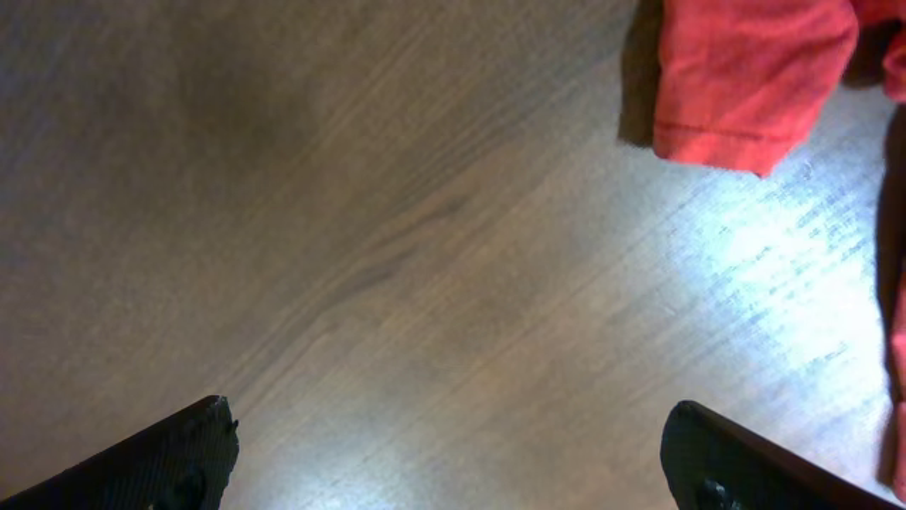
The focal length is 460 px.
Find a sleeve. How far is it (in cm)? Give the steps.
Pixel: (753, 54)
Endpoints: (662, 78), (833, 89)
Span in the image = sqrt((833 - 662)^2 + (89 - 78)^2) = 171 px
Real span: about 6.6 cm
Distance = focal length * real span / span in the image = 460 * 6.6 / 171 = 17.8 cm
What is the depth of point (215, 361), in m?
0.26
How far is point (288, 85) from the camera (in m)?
0.21
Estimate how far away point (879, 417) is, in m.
0.26
